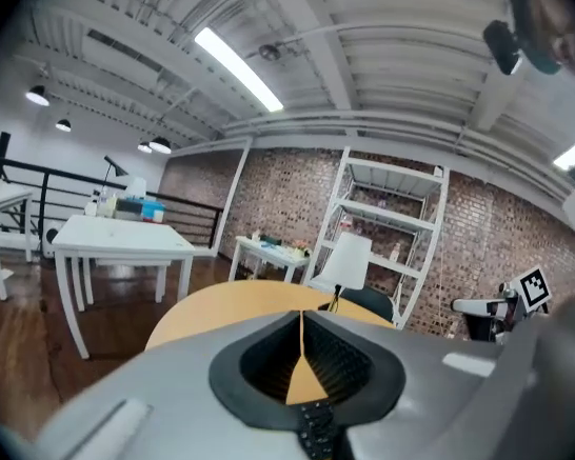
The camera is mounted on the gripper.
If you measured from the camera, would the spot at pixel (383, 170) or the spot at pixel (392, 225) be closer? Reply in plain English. That would be the spot at pixel (383, 170).
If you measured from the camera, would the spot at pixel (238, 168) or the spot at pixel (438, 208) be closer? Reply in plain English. That would be the spot at pixel (438, 208).
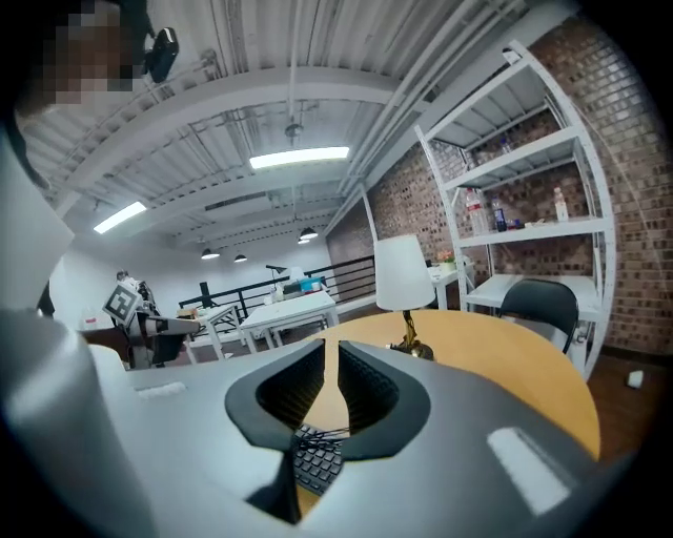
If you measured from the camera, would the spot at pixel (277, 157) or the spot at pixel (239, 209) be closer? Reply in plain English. That would be the spot at pixel (277, 157).
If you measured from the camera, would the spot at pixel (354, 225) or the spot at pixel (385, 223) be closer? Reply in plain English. That would be the spot at pixel (385, 223).
